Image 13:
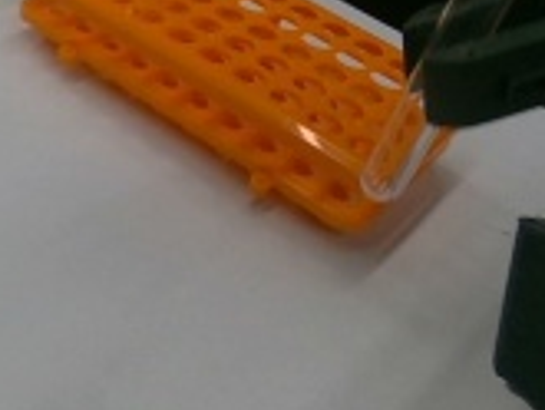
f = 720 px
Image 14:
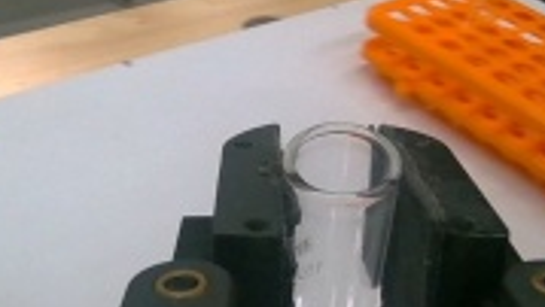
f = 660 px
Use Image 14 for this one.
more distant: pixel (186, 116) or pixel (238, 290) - Pixel (186, 116).
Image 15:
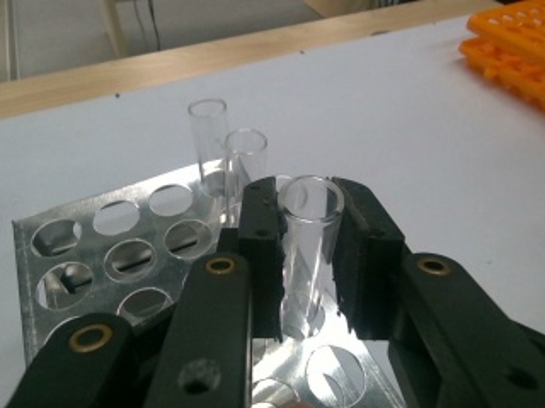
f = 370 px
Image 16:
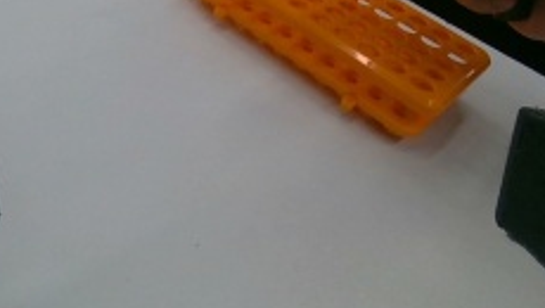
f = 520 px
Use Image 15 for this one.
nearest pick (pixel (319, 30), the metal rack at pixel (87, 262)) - The metal rack at pixel (87, 262).
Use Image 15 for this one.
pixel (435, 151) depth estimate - 30.6 centimetres.
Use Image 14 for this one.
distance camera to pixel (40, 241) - 32.7 centimetres.
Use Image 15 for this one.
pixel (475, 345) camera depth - 5.6 centimetres.
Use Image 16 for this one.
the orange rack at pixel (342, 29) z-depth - 40.5 centimetres.
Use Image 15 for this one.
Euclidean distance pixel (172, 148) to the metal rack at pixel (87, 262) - 16.7 centimetres.
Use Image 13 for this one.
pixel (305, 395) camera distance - 29.0 centimetres.
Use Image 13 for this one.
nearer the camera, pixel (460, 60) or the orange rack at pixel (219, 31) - Pixel (460, 60).
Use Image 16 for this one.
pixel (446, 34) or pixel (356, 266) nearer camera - Pixel (356, 266).
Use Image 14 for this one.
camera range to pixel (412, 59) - 47.1 centimetres.
